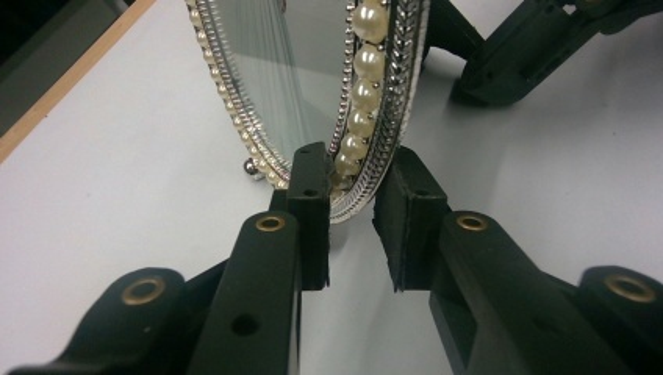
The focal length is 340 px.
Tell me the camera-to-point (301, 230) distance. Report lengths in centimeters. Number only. 8.4
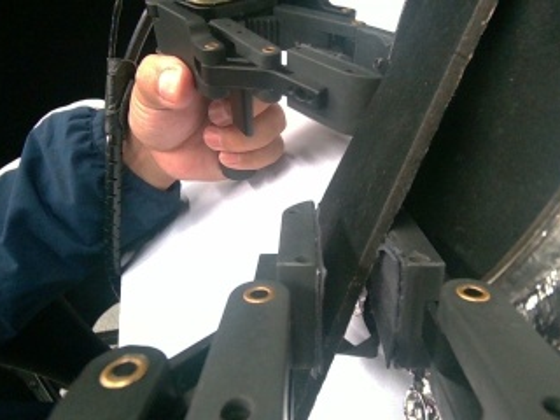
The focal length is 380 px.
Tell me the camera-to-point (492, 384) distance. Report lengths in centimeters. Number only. 4.9
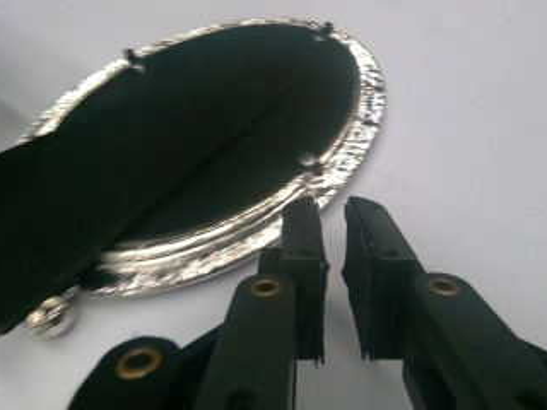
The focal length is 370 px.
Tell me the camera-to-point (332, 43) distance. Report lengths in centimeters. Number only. 18.5
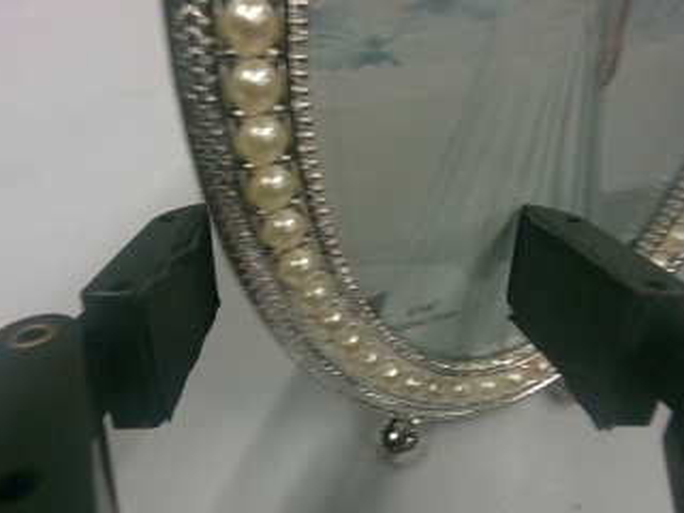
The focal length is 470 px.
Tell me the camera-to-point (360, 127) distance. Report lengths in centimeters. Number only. 8.3
